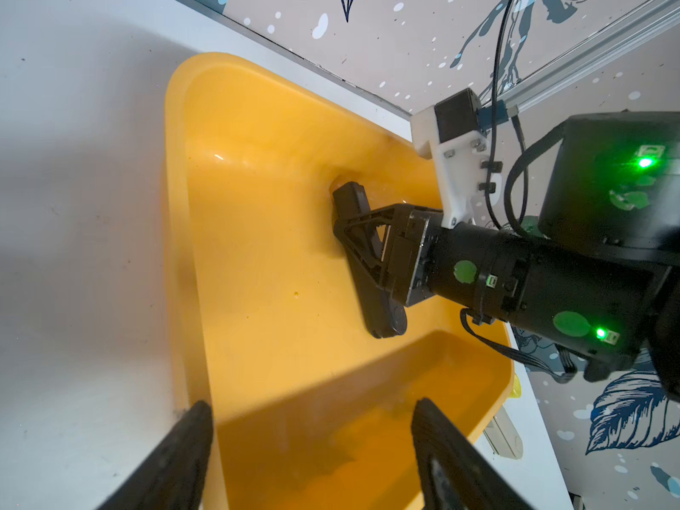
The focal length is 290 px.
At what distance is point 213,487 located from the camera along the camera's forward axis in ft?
0.306

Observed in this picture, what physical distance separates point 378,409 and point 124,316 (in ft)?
0.682

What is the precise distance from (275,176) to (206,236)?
3.27 inches

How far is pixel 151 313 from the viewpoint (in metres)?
0.152

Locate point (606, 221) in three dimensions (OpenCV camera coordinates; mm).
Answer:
(120, -15, 143)

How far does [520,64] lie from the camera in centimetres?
55.3

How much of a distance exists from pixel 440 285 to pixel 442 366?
17.1 cm

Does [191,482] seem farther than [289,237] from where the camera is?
No

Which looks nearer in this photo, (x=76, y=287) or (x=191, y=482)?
(x=191, y=482)

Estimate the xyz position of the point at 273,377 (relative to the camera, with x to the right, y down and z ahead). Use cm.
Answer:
(-4.6, 7.8, 19.4)

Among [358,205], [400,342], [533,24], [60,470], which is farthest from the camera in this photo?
[533,24]

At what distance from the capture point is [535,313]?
0.584ft

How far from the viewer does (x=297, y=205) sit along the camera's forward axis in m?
0.249

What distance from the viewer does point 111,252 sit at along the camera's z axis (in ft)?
0.475

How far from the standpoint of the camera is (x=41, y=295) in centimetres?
12.0

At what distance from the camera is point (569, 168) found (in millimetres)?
147

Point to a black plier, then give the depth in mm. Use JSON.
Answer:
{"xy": [379, 315], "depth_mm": 267}

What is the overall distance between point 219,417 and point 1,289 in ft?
0.391
